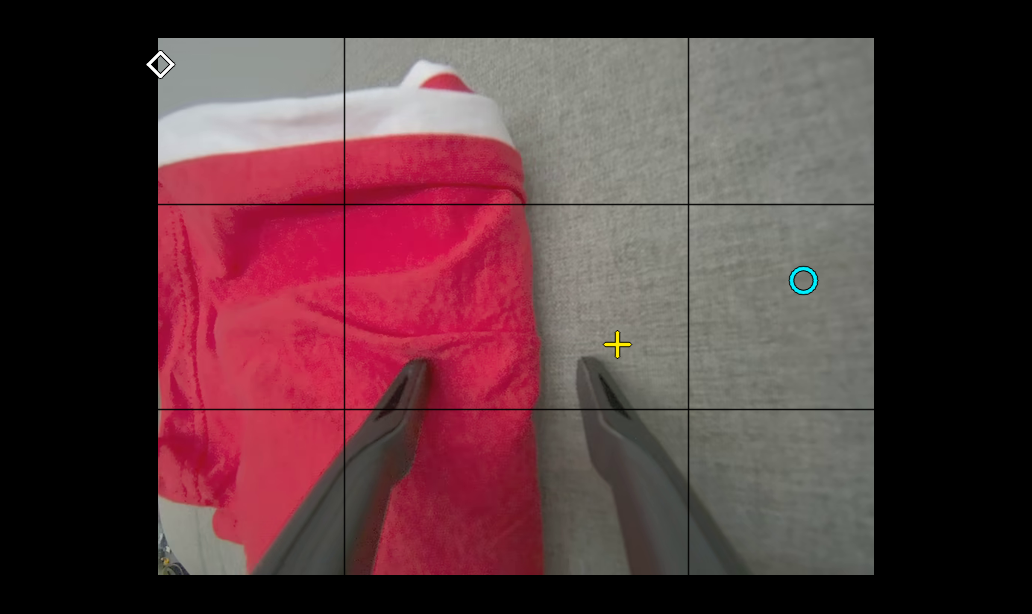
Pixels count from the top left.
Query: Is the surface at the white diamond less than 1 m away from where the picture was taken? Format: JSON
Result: {"value": true}
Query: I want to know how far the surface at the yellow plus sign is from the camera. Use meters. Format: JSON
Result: {"value_m": 0.104}
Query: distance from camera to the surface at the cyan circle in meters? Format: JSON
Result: {"value_m": 0.080}
